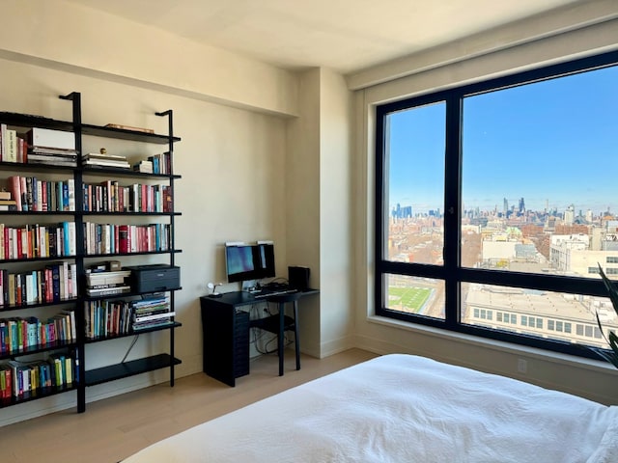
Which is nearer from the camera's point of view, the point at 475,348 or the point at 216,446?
the point at 216,446

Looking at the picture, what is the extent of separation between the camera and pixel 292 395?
1.87 m

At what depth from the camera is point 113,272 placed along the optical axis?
3.06 metres

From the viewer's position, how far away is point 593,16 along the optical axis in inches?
111

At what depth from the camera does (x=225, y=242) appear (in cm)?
399

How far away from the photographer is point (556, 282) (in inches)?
126

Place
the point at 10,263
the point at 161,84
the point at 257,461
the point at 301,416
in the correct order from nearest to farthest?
the point at 257,461
the point at 301,416
the point at 10,263
the point at 161,84

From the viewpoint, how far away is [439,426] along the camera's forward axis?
1604 mm

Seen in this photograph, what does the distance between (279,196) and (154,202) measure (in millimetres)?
1489

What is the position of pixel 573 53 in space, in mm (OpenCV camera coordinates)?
(1909, -1288, 2992)

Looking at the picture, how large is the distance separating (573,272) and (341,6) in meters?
2.60

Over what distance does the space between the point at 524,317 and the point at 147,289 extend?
3.01 meters

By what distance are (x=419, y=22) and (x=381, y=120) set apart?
127 centimetres

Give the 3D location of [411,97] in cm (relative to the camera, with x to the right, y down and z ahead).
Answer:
(101, -132, 408)

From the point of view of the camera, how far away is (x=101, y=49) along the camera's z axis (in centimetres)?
301

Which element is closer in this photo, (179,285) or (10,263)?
(10,263)

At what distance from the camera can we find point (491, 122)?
3576 mm

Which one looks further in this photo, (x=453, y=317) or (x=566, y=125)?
(x=453, y=317)

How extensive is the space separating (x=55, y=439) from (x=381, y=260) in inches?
123

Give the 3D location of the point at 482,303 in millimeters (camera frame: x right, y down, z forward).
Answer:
(1527, 634, 3646)

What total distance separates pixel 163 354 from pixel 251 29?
9.11 ft

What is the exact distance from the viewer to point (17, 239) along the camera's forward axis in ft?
8.63

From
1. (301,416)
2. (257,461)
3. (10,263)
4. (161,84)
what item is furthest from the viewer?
(161,84)
